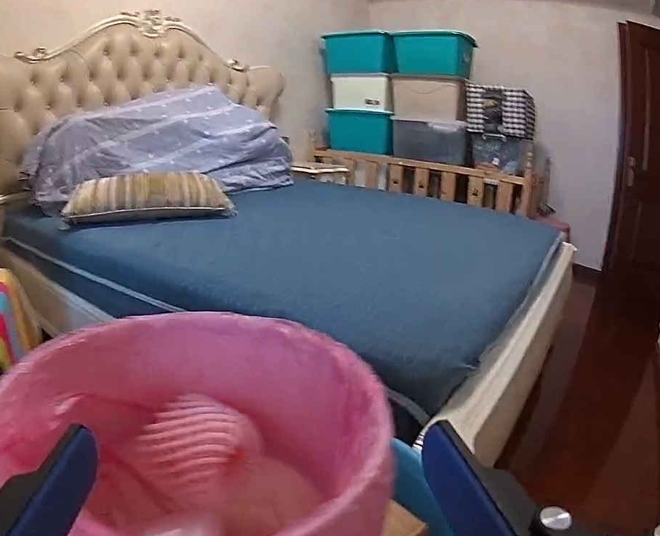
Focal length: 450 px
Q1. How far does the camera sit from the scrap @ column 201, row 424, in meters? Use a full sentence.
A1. From the viewpoint of this photo, the scrap @ column 201, row 424 is 0.30 m away.

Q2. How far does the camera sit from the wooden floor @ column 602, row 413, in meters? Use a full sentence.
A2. From the viewpoint of this photo, the wooden floor @ column 602, row 413 is 1.50 m away.

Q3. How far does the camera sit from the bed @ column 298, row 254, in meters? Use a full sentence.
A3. From the viewpoint of this photo, the bed @ column 298, row 254 is 1.05 m away.

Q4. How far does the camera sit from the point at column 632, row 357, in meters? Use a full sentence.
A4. From the viewpoint of this photo, the point at column 632, row 357 is 1.98 m away.

